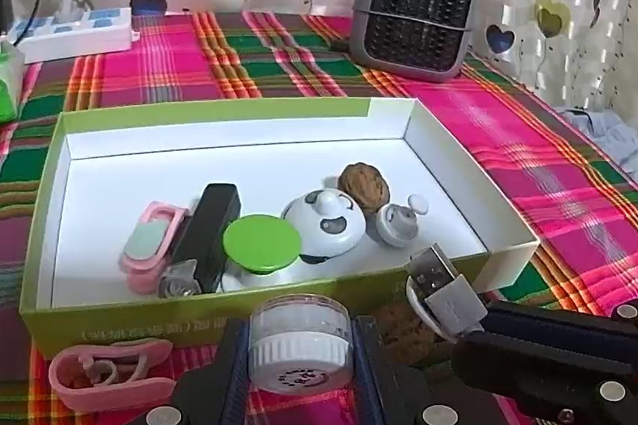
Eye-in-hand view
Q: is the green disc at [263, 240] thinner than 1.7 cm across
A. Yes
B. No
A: B
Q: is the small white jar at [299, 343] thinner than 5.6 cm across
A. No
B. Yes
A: B
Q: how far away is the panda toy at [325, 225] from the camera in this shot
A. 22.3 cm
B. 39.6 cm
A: A
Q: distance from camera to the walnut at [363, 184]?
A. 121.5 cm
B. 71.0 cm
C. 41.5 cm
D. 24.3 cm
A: D
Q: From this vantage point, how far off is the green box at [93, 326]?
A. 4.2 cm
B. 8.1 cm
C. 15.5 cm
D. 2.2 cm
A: C
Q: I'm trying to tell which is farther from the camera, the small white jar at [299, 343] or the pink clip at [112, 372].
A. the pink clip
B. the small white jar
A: A
